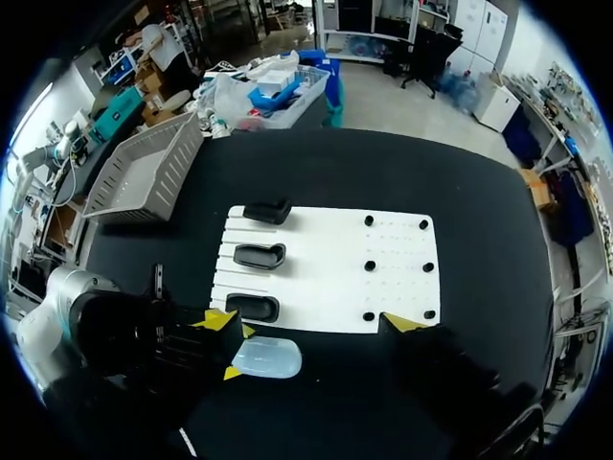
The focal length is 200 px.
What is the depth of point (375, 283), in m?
0.233
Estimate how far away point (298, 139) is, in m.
0.344
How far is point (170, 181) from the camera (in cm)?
29.2
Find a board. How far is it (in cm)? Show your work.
Location: (325, 258)
Endpoints: (324, 332), (330, 208)
Apparent size = √((330 − 324)² + (332 − 208)²) = 124 px
Real size ≈ 16.0 cm
Distance from the camera = focal length × real size ÷ apparent size = 200 × 16.0 ÷ 124 = 25.8 cm
